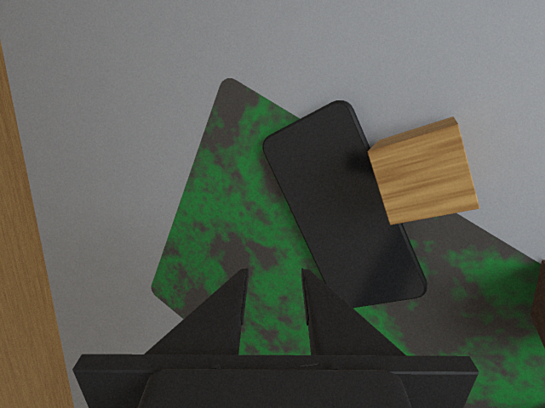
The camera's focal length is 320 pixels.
Please report the distance between the lens and the phone at (343, 208). A rough figure will do.
Answer: 232 mm
Compute the depth of the cube at (423, 172) in camera coordinates. A rough figure will do.
Answer: 168 mm
how far away is the surface at (163, 87) from the camera in this shot
A rough figure will do.
Answer: 277 mm
Please tell me the depth of the surface at (105, 166) as seen from the camera. A rough figure will do.
Answer: 341 mm
Am I right that the surface at (115, 243) is closer to the camera than the surface at (125, 108), or not?
Answer: No
I'd like the distance from the camera to the surface at (127, 35). A rough figure will do.
Answer: 276 mm
If I drew a straight line from the phone at (343, 208) to the cube at (423, 172), how long would it be? A rough figure will do.
Answer: 72 mm
I'd like the distance from the camera to the surface at (27, 296). A rough figure will do.
Answer: 1963 mm
